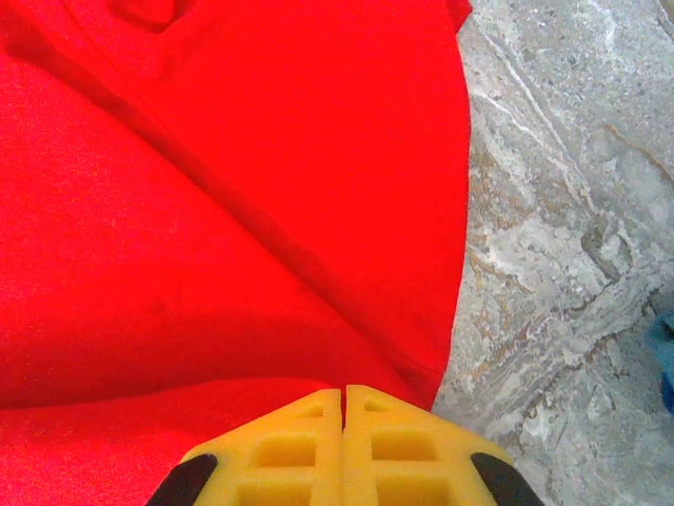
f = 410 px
Prompt: The spot at pixel (331, 477) or the spot at pixel (235, 349), farther from camera?
Response: spot at pixel (235, 349)

Prompt: Now find how far the spot at pixel (114, 120) is from the spot at pixel (331, 477). I need it in mm. Just the number.
Response: 153

Prompt: How far is the spot at pixel (277, 344) from where the picture was taken (mm)? Just the number.
Response: 157

Prompt: How far off is the spot at pixel (114, 120) from whoever took this picture (mm)? Just the number.
Response: 155

Prompt: Distance to the spot at pixel (266, 193) exceeds distance to the spot at pixel (365, 401) by how much (mm)? Just the number.
Response: 77

Prompt: Please report the distance between the lens and the spot at pixel (219, 92). I need it in mm. Just the number.
Response: 160

